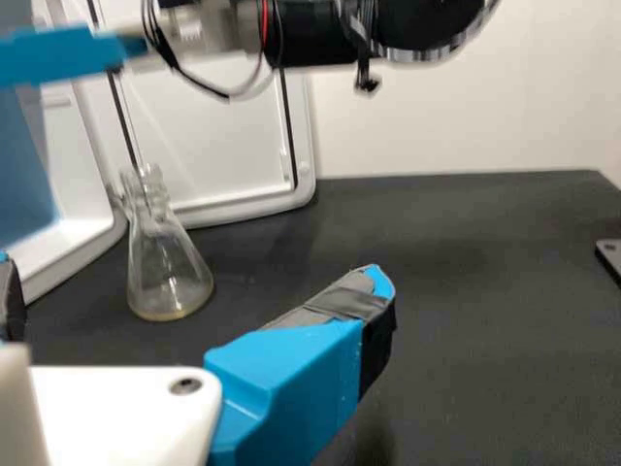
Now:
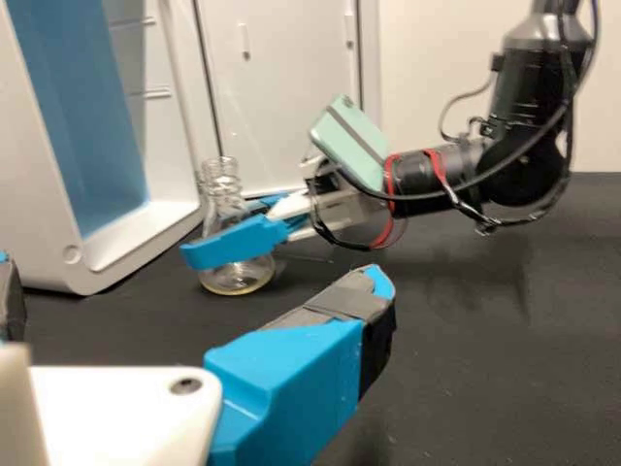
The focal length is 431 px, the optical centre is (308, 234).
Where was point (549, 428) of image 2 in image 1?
out of view
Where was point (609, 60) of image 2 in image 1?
[535, 57]
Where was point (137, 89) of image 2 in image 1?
[33, 98]
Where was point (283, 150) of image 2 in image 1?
[205, 159]
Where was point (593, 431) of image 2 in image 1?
out of view
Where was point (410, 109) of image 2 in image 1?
[343, 112]
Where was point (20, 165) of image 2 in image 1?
out of view
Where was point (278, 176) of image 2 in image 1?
[202, 186]
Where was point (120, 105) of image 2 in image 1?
[17, 116]
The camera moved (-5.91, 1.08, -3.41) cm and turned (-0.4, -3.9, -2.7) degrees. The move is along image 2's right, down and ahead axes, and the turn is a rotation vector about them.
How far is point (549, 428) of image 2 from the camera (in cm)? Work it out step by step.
In image 1: out of view, so can't triangulate
Estimated depth: about 26.8 cm
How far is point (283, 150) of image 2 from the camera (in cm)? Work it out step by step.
In image 1: (205, 159)
Lens distortion: small
Without the rotation = (205, 159) rotated by (0.4, 3.9, 2.7) degrees = (239, 153)
Shift in x = 239 - 283 = -44 px
Pixels from centre = 239 - 308 = -69 px
Depth = (focal length * move right - pixels from centre * move ahead) / shift = (431 * (-5.91) - (-69) * (-3.41)) / (-44) = (-2547.21 - 235.29) / (-44) = -2782.5 / (-44) = 63.2 cm
